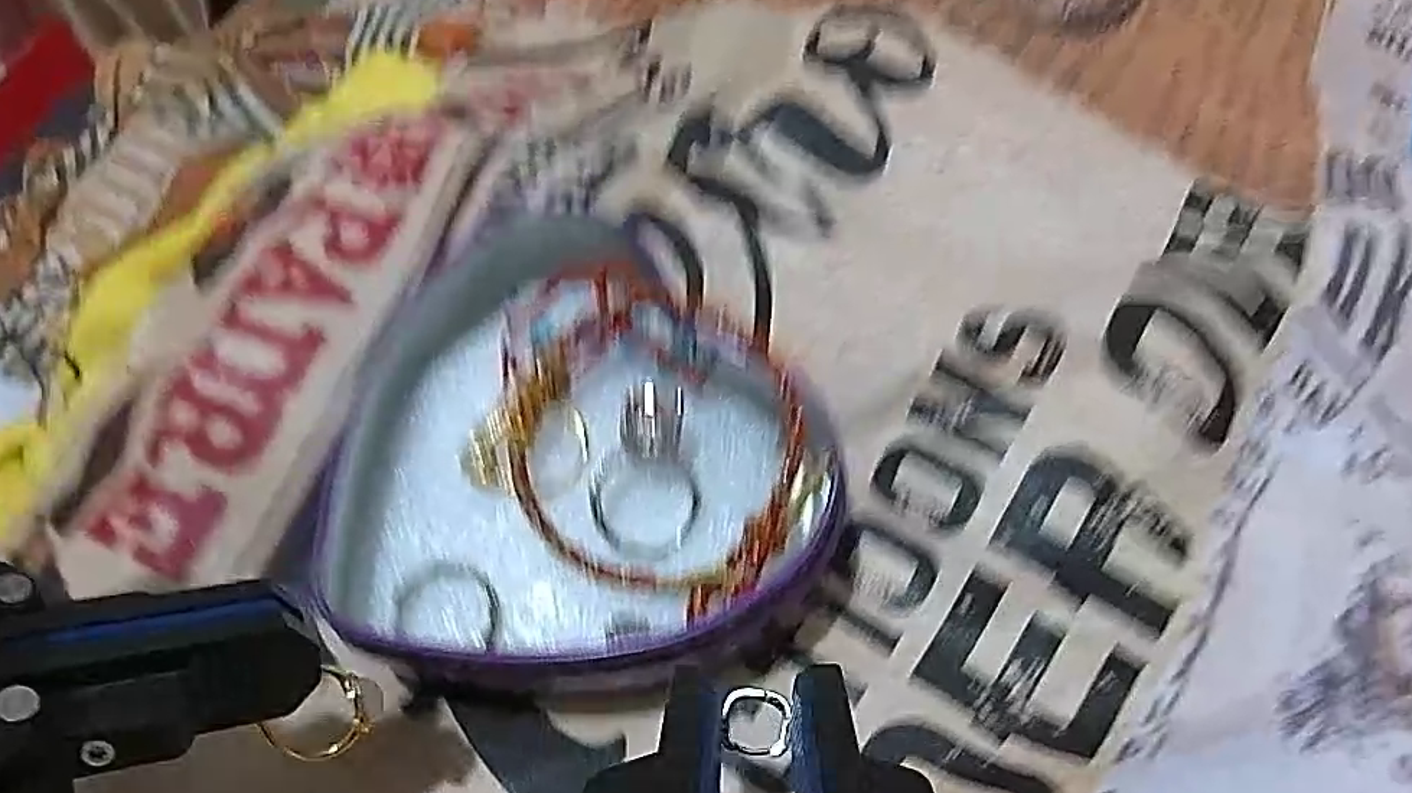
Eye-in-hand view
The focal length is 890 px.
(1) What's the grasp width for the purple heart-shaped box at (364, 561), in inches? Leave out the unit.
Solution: 3.6
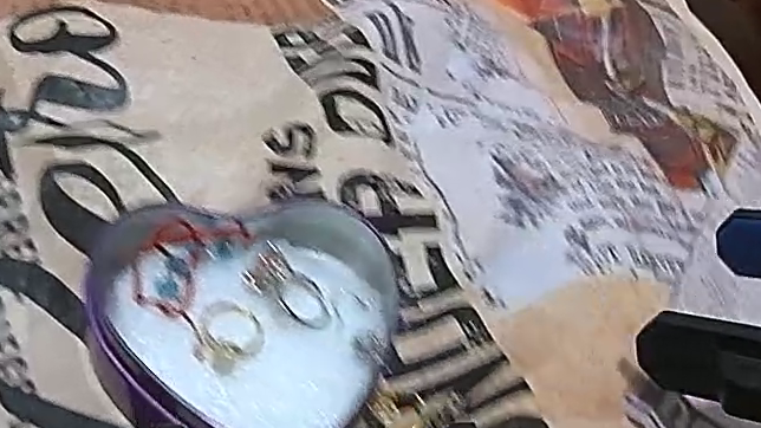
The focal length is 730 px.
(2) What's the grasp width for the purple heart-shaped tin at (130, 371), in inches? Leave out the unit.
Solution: 3.9
